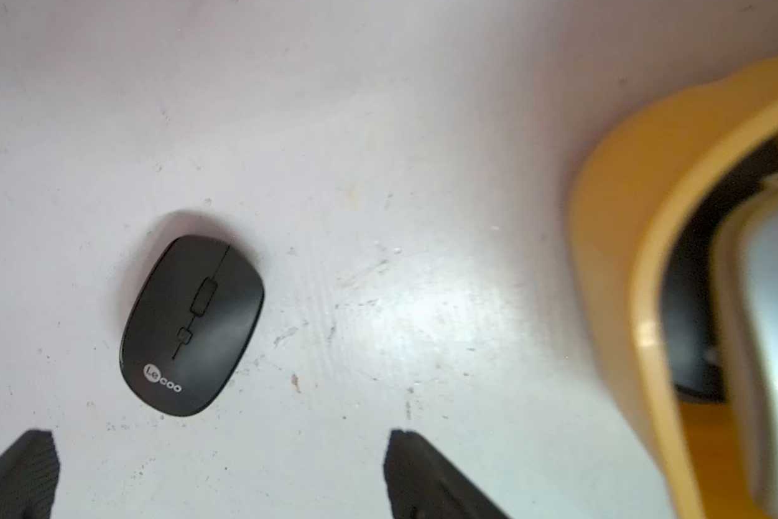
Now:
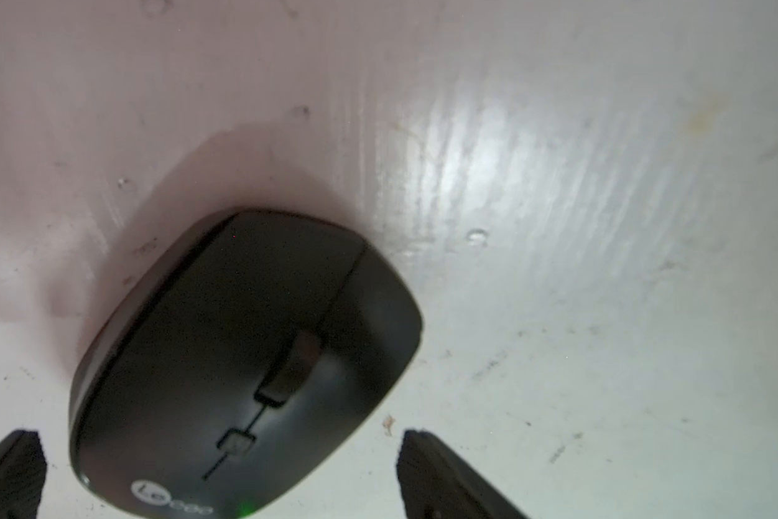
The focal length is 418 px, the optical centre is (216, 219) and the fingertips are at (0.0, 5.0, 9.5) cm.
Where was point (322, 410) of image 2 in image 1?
[221, 323]
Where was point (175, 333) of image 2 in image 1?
[161, 285]
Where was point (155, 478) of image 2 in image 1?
[153, 361]
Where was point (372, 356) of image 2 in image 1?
[239, 296]
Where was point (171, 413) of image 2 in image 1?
[158, 321]
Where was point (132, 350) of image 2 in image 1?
[145, 293]
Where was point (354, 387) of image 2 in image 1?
[234, 314]
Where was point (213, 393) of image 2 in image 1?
[174, 310]
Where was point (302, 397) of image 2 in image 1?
[211, 315]
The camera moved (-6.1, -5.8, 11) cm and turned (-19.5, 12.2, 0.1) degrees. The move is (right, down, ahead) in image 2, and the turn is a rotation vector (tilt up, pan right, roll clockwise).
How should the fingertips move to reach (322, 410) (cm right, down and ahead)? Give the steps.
Match in image 1: (221, 323)
Lens distortion: small
Corrected for the turn = (221, 323) rotated by (19.5, -12.2, -0.1) degrees = (131, 179)
Parallax in y = 179 - 410 = -231 px
Pixels from centre = 179 - 219 = -40 px
Depth = (focal length * move down - pixels from centre * move ahead) / parallax = (418 * (-5.8) - (-40) * 11) / (-231) = (-2424.4 - (-440)) / (-231) = -1984.4 / (-231) = 8.6 cm
Right of the camera ≈ 2.2 cm
Down from the camera ≈ 3.7 cm
From the fingertips = (right, down, depth) - fingertips = (2.2, 3.7, 8.6) - (0.0, 5.0, 9.5) = (2.2, -1.3, -0.9) cm
Between the fingers? maybe
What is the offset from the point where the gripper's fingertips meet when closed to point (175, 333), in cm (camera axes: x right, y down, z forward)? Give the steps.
Match in image 1: (161, 285)
Lens distortion: small
Corrected for the turn = (161, 285) rotated by (19.5, -12.2, -0.1) degrees = (65, 141)
Parallax in y = 141 - 333 = -192 px
Pixels from centre = 141 - 219 = -78 px
Depth = (focal length * move down - pixels from centre * move ahead) / parallax = (418 * (-5.8) - (-78) * 11) / (-192) = (-2424.4 - (-858)) / (-192) = -1566.4 / (-192) = 8.2 cm
Right of the camera = (x - centre x) * depth / focal length = (175 - 216) * 8.2 / 418 = -0.8 cm
Down from the camera = (y - centre y) * depth / focal length = (333 - 219) * 8.2 / 418 = 2.2 cm
From the fingertips = (right, down, depth) - fingertips = (-0.8, 2.2, 8.2) - (0.0, 5.0, 9.5) = (-0.8, -2.8, -1.3) cm
Between the fingers? no
